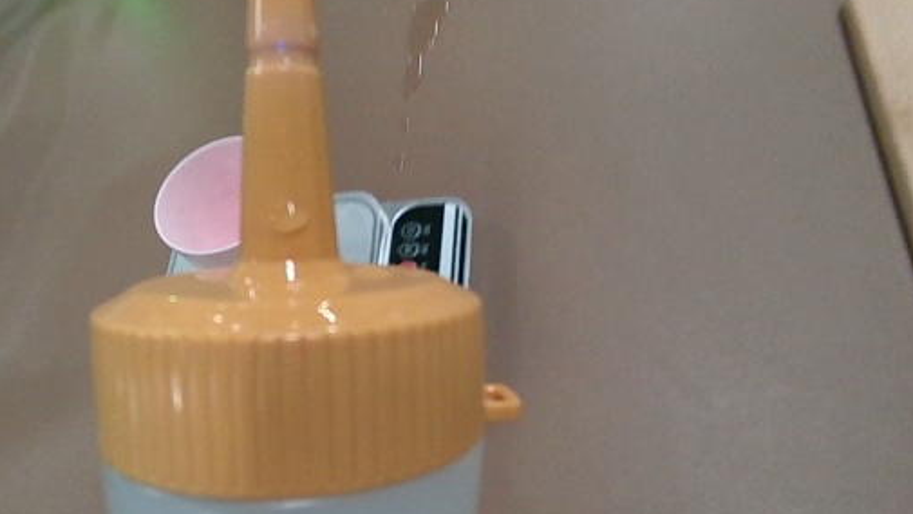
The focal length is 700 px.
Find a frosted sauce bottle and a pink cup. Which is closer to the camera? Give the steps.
Frosted sauce bottle: pixel (293, 406), depth ≈ 7.7 cm
Pink cup: pixel (197, 201), depth ≈ 36.7 cm
Compare the depths: 7.7 < 36.7
Closer: frosted sauce bottle
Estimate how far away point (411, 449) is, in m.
0.086
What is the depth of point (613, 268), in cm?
41.6
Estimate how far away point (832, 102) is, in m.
0.427
